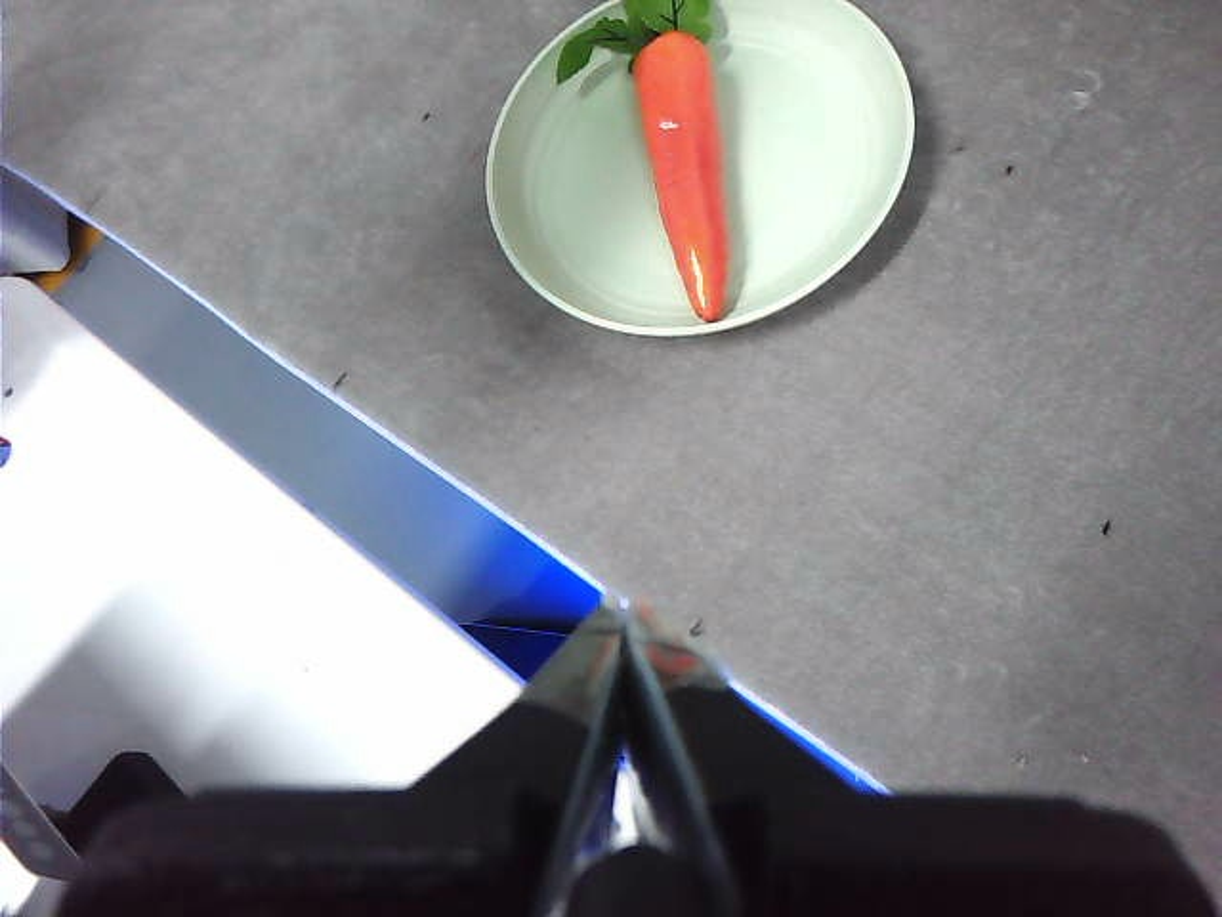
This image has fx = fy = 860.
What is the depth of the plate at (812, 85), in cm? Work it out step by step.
Real span ≈ 19.4 cm
Edge pixels: (487, 168), (905, 168)
Span in pixels = 905 - 487 = 418 px
Depth = focal length · real span / span in pixels = 860 · 19.4 / 418 = 39.9 cm
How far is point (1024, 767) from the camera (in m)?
0.309
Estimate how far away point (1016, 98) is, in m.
0.393
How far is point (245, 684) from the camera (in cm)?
38.4
